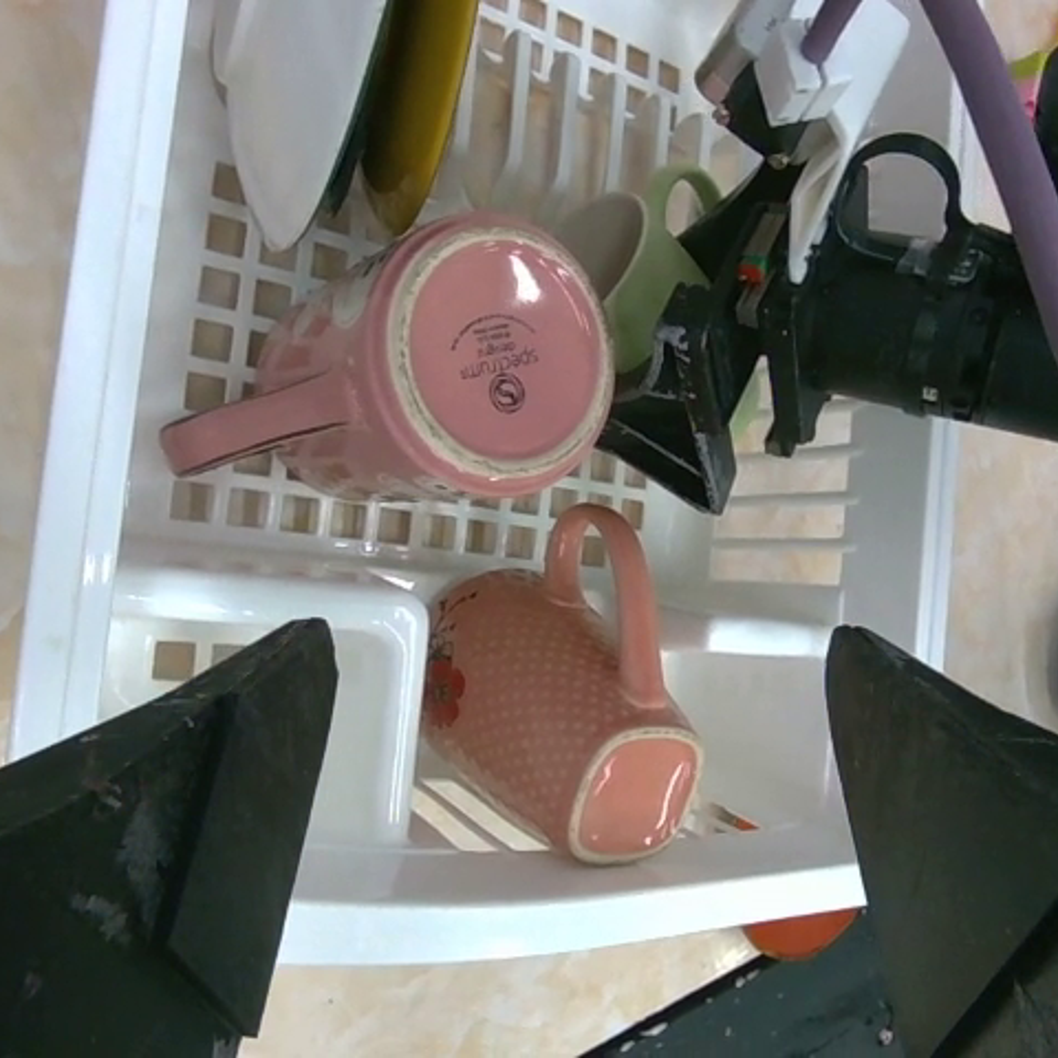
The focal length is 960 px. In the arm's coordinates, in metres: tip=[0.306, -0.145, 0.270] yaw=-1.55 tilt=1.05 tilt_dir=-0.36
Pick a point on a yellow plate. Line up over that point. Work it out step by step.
Yellow plate: pixel (424, 49)
Going straight down, the gripper lands at: (210, 618)
Error right in the image: about 0.021 m
Error up in the image: about 0.160 m
Image right, in the arm's axes = (cos(yaw), sin(yaw)) = (cos(-1.55), sin(-1.55)) = (0.021, -1.000)
Image up, in the arm's axes = (-sin(yaw), cos(yaw)) = (1.000, 0.021)
Move = error right * image right + error up * image up = 0.021 * (0.021, -1.000) + 0.160 * (1.000, 0.021) = (0.160, -0.018) m
Target = tip + move = (0.306, -0.145) + (0.160, -0.018) = (0.466, -0.163) m
Distance to move = sqrt(0.160^2 + (-0.018)^2) = 0.161 m
Lined up before the move (within 0.02 m)? 0.161 >= 0.02, so no
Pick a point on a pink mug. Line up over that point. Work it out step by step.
Pink mug: pixel (554, 721)
Going straight down, the gripper lands at: (210, 618)
Error right in the image: about 0.081 m
Error up in the image: about -0.032 m
Image right, in the arm's axes = (cos(yaw), sin(yaw)) = (cos(-1.55), sin(-1.55)) = (0.021, -1.000)
Image up, in the arm's axes = (-sin(yaw), cos(yaw)) = (1.000, 0.021)
Move = error right * image right + error up * image up = 0.081 * (0.021, -1.000) + (-0.032) * (1.000, 0.021) = (-0.030, -0.082) m
Target = tip + move = (0.306, -0.145) + (-0.030, -0.082) = (0.276, -0.227) m
Distance to move = sqrt((-0.030)^2 + (-0.082)^2) = 0.087 m
Lined up before the move (within 0.02 m)? 0.087 >= 0.02, so no
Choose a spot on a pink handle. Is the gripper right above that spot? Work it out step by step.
Pink handle: pixel (243, 428)
Going straight down, the gripper lands at: (210, 618)
Error right in the image: about -0.009 m (measured in the arm's xy plane; from this camera angle, the point appears right of the landing spot)
Error up in the image: about 0.059 m
Image right, in the arm's axes = (cos(yaw), sin(yaw)) = (cos(-1.55), sin(-1.55)) = (0.021, -1.000)
Image up, in the arm's axes = (-sin(yaw), cos(yaw)) = (1.000, 0.021)
Move = error right * image right + error up * image up = -0.009 * (0.021, -1.000) + 0.059 * (1.000, 0.021) = (0.059, 0.010) m
Target = tip + move = (0.306, -0.145) + (0.059, 0.010) = (0.365, -0.135) m
Distance to move = sqrt(0.059^2 + 0.010^2) = 0.060 m
Lined up (within 0.02 m)? 0.060 >= 0.02, so no
